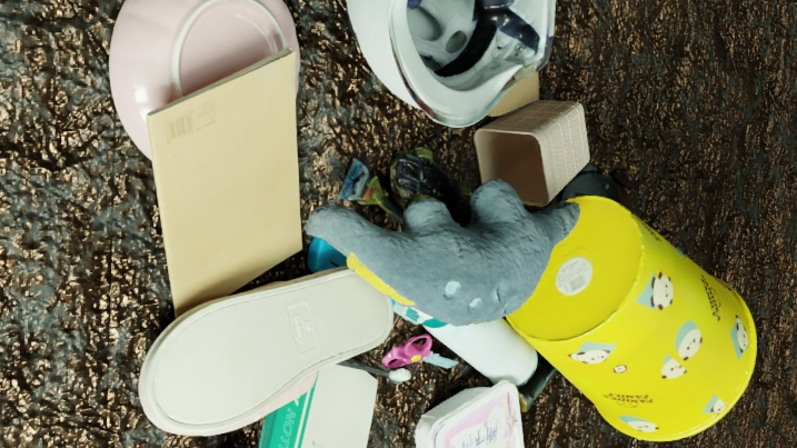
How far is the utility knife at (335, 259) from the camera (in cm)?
105.2
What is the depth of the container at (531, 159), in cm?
117.5
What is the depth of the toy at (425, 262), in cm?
101.5
